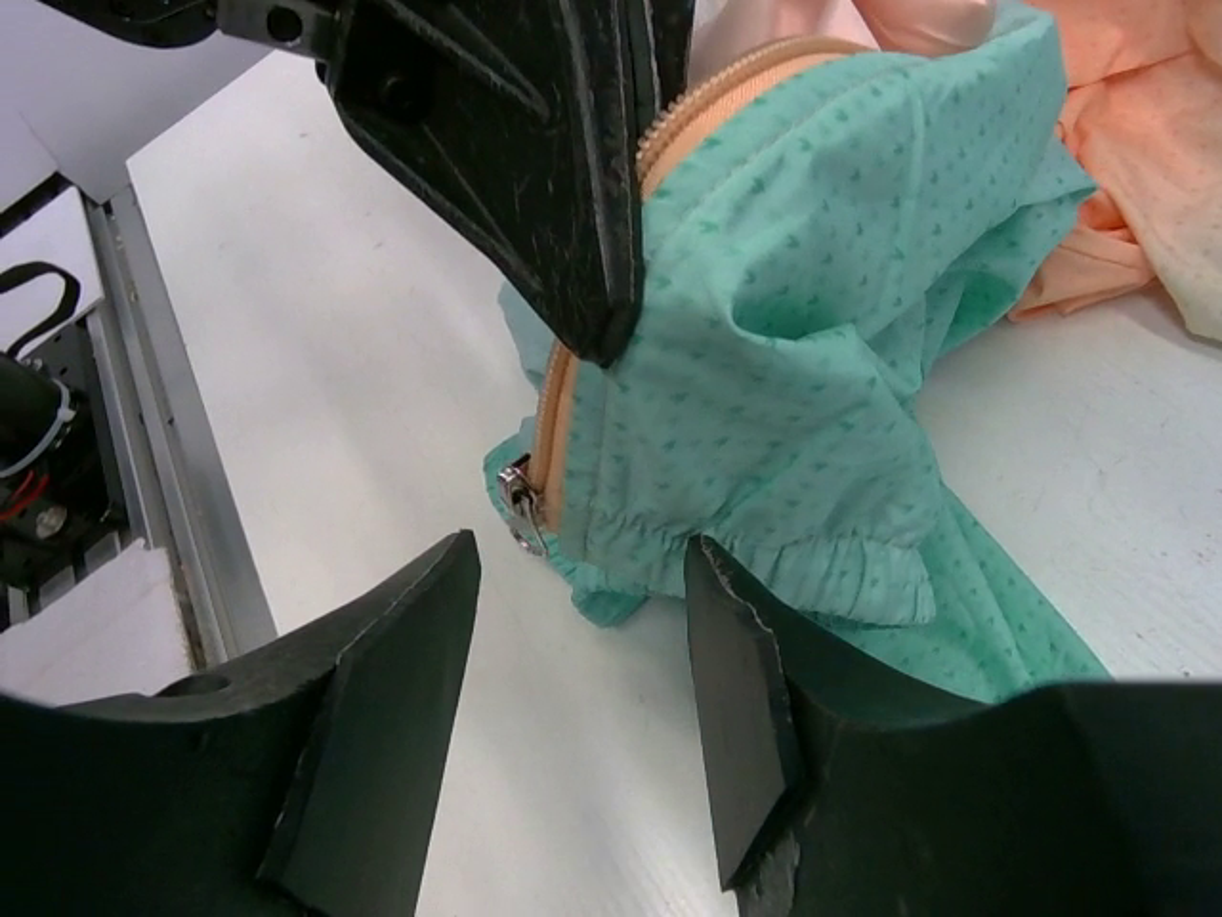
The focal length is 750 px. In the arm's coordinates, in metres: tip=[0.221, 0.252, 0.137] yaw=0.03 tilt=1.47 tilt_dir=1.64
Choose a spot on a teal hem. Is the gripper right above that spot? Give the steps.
Teal hem: pixel (841, 575)
Going straight down, the gripper lands at: (579, 553)
Error right in the picture ≈ 0.048 m
Error up in the picture ≈ 0.002 m
Picture right, in the arm's axes = (cos(yaw), sin(yaw)) = (cos(0.03), sin(0.03)) = (1.000, 0.030)
Picture up, in the arm's axes = (-sin(yaw), cos(yaw)) = (-0.030, 1.000)
Move = error right × picture right + error up × picture up = 0.048 × (1.000, 0.030) + 0.002 × (-0.030, 1.000) = (0.048, 0.003) m
New position = tip + move = (0.221, 0.252) + (0.048, 0.003) = (0.269, 0.255) m
Length of the move = √(0.048² + 0.003²) = 0.048 m
Lined up (within 0.02 m)? 0.048 ≥ 0.02, so no
